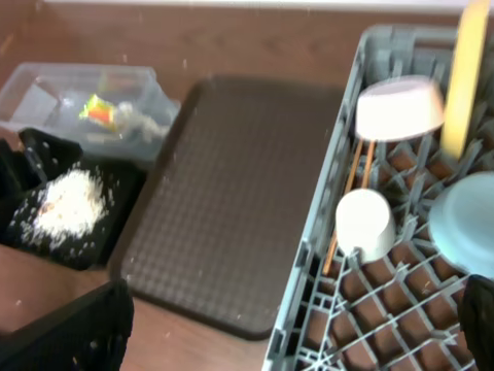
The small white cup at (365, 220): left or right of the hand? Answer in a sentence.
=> The lateral correction needed for the small white cup at (365, 220) is to the right.
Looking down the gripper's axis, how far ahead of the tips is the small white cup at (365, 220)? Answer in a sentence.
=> In the gripper's forward direction, the gap from the tips to the small white cup at (365, 220) measures 239 mm.
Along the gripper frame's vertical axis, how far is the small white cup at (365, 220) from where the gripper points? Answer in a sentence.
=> The gripper's vertical error to the small white cup at (365, 220), expressed in its own frame, is 112 mm down.
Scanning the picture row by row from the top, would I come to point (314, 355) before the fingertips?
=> No.
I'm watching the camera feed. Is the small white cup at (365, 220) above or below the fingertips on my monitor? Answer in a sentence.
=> The small white cup at (365, 220) appears above the fingertips in the camera image.
